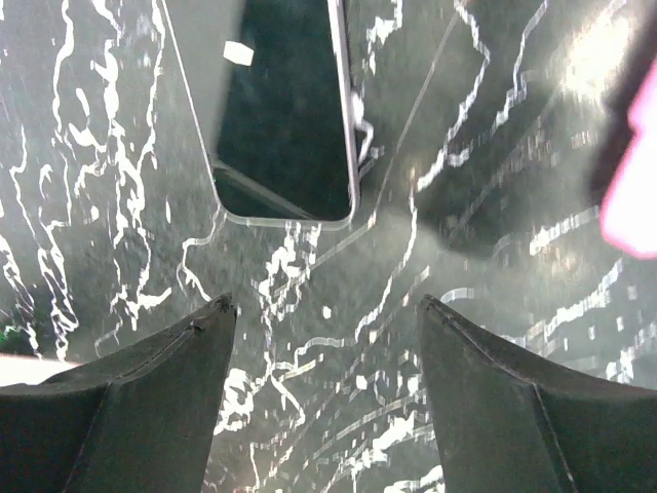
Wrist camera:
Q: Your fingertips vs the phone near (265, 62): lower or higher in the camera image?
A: Lower
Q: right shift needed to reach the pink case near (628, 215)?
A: Yes
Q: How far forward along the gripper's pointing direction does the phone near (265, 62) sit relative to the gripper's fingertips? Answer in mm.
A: About 80 millimeters
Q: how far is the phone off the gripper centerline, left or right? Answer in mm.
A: 24 millimeters to the left
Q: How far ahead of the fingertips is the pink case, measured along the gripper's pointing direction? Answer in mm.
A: About 6 millimeters
